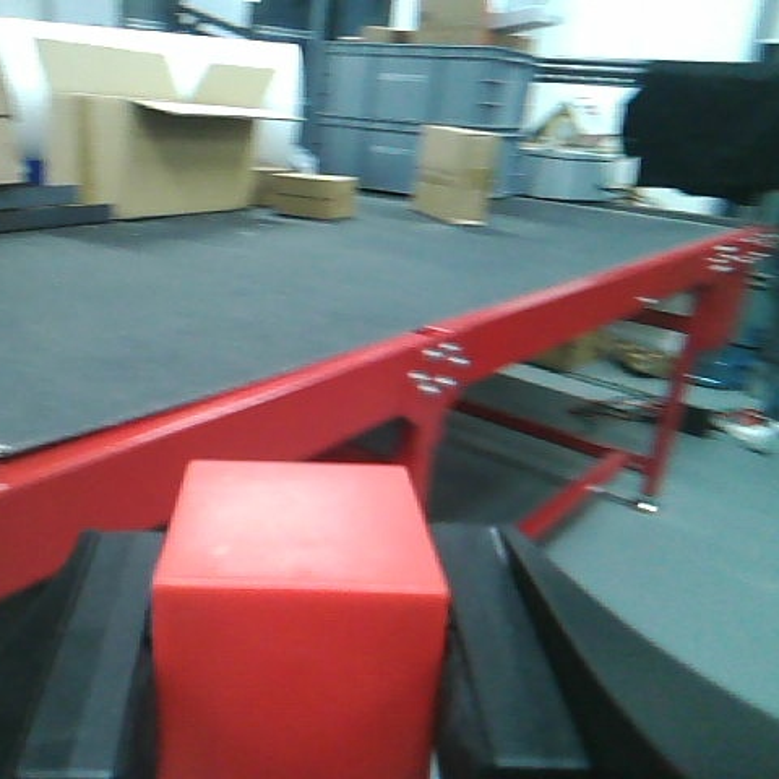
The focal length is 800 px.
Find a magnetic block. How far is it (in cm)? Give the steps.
Position in the image: (299, 625)
Edges: (151, 620), (447, 620)
Apparent size = 447 - 151 = 296 px
True size: about 3.4 cm
Distance = focal length * true size / apparent size = 800 * 3.4 / 296 = 9.2 cm
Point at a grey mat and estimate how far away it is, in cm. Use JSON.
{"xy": [93, 327], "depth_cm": 101.8}
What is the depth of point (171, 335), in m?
1.01
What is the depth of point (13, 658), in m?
0.09
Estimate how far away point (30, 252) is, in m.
1.40
